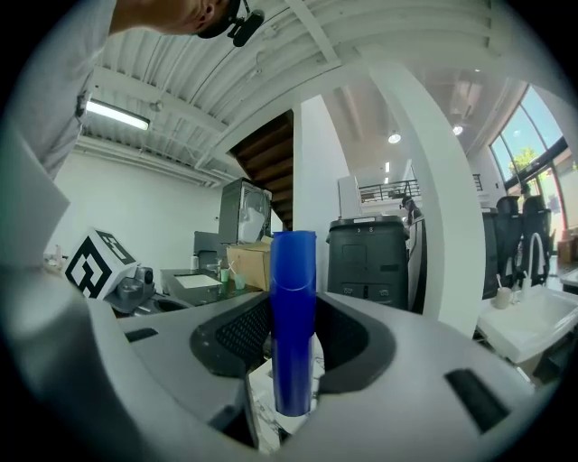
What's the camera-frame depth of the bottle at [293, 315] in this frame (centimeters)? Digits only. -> 8.2
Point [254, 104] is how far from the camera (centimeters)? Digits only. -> 126.7
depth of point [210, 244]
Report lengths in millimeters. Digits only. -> 2891
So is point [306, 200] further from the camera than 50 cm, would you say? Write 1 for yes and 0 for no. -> 1
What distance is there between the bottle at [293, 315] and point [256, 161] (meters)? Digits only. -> 2.524
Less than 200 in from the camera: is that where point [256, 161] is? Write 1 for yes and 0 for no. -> 1
